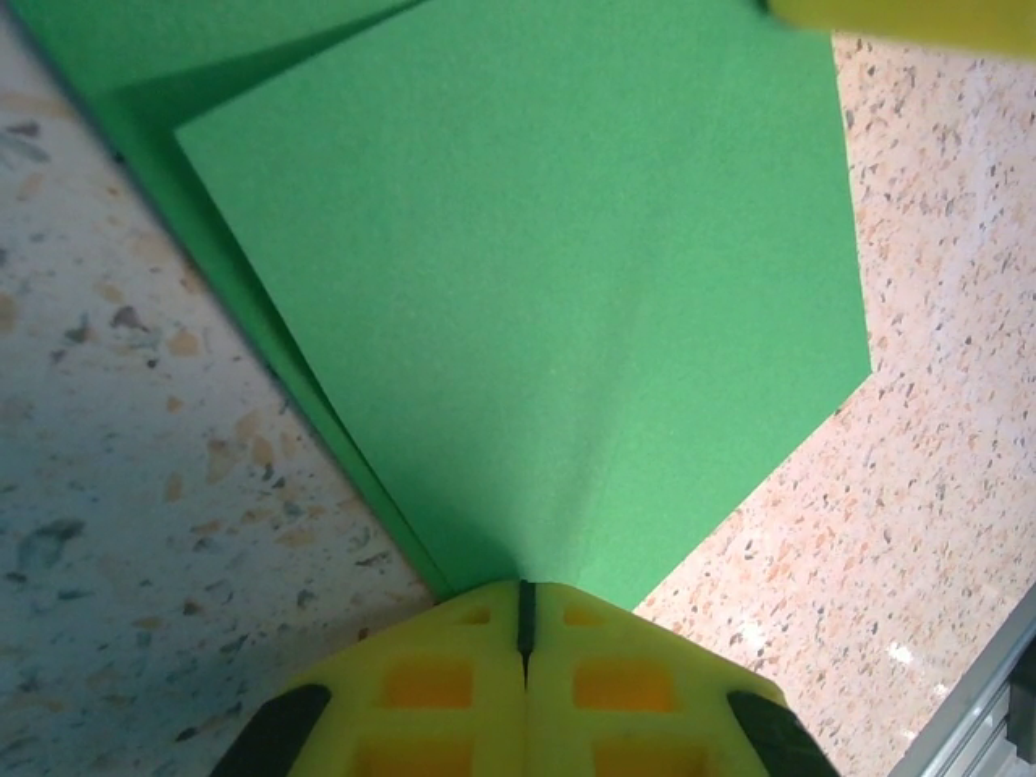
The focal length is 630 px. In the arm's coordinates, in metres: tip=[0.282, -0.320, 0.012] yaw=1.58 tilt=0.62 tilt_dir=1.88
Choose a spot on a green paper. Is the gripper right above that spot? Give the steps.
Green paper: at (544, 233)
Going straight down, the gripper lands at: (518, 611)
Error right in the image: about 0.003 m
Error up in the image: about 0.056 m
Image right, in the arm's axes = (cos(yaw), sin(yaw)) = (cos(1.58), sin(1.58)) = (-0.009, 1.000)
Image up, in the arm's axes = (-sin(yaw), cos(yaw)) = (-1.000, -0.009)
Move = error right * image right + error up * image up = 0.003 * (-0.009, 1.000) + 0.056 * (-1.000, -0.009) = (-0.056, 0.002) m
New position = tip + move = (0.282, -0.320) + (-0.056, 0.002) = (0.226, -0.318) m
Length of the move = sqrt((-0.056)^2 + 0.002^2) = 0.056 m
Lined up (within 0.02 m)? 0.056 >= 0.02, so no
